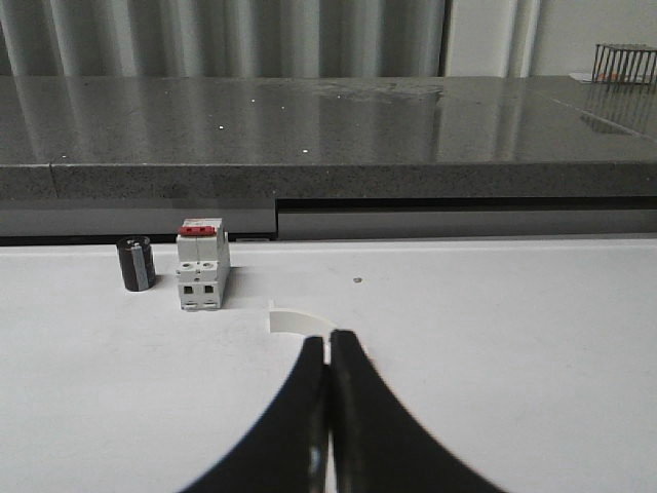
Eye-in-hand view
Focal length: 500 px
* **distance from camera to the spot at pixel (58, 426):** 33.7 cm.
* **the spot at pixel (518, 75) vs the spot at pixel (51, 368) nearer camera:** The spot at pixel (51, 368).
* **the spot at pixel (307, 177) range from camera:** 53.2 cm.
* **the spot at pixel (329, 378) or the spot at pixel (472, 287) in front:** The spot at pixel (329, 378).
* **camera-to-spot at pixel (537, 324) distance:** 44.0 cm.
